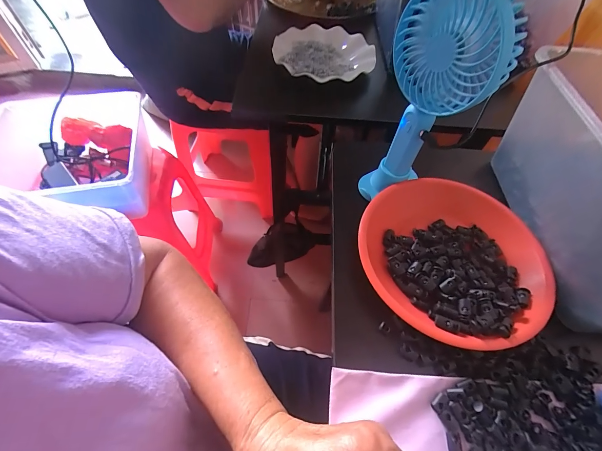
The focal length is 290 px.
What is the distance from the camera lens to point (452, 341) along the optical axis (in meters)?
0.256

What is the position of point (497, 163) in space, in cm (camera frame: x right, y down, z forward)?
(26.9, -8.5, 39.8)

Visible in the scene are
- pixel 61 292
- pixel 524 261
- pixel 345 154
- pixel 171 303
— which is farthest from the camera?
pixel 345 154

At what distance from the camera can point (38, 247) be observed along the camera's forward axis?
194mm

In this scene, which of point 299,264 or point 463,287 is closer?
point 463,287

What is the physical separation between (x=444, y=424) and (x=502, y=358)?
8.4 cm

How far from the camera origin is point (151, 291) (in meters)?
0.281

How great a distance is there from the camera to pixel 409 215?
0.352 m

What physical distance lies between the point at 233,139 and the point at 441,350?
1286 mm

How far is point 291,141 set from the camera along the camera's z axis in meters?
1.003

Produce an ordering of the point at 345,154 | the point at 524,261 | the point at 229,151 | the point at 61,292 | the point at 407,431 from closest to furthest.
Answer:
the point at 61,292 < the point at 407,431 < the point at 524,261 < the point at 345,154 < the point at 229,151

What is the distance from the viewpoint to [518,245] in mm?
319

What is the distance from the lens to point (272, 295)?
1.078 metres

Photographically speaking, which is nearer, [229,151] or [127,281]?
[127,281]

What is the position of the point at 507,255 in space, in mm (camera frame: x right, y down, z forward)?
(231, 34, 324)

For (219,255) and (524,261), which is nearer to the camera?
(524,261)

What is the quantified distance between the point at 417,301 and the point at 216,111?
73.8 centimetres

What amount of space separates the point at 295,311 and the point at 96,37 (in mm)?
2305

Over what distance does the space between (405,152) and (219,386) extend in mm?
299

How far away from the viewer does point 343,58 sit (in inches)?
21.46

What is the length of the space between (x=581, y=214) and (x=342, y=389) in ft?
0.884

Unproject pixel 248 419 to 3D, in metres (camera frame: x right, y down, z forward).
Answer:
(-0.038, 0.141, 0.210)

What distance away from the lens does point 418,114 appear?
0.289 m
